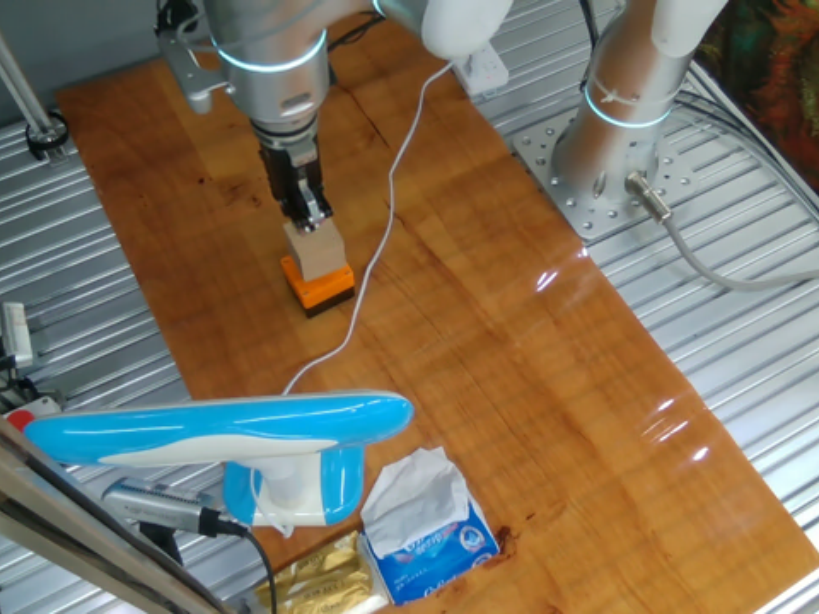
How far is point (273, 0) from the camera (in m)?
0.62
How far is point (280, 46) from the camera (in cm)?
66.0
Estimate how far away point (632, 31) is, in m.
0.96
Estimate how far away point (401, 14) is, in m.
0.65
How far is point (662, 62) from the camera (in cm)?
97.9
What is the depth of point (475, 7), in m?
0.62
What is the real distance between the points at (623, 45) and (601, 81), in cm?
7.1
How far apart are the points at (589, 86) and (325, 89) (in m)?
0.47
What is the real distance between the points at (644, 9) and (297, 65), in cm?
45.0
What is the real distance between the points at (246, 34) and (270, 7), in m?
0.04
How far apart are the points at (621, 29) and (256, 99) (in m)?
0.50
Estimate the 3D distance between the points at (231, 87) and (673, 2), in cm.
50.0
